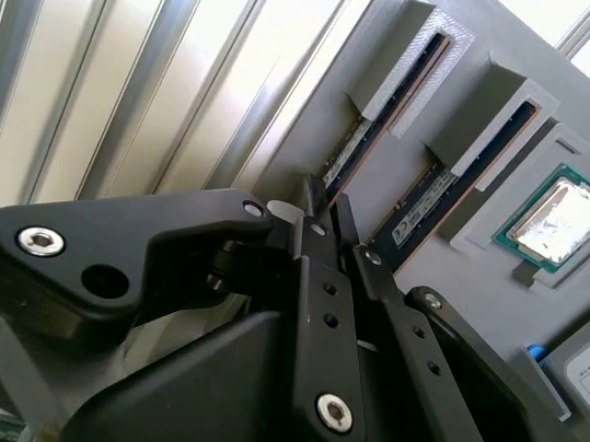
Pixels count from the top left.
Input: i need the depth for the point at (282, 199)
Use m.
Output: 0.17 metres
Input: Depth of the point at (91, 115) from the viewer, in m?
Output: 0.15 metres
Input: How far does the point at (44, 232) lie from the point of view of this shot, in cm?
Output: 7 centimetres
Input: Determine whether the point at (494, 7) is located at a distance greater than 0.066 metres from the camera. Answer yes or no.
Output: yes
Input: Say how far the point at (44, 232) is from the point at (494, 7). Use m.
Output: 0.14 metres
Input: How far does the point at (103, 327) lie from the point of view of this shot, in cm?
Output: 6 centimetres
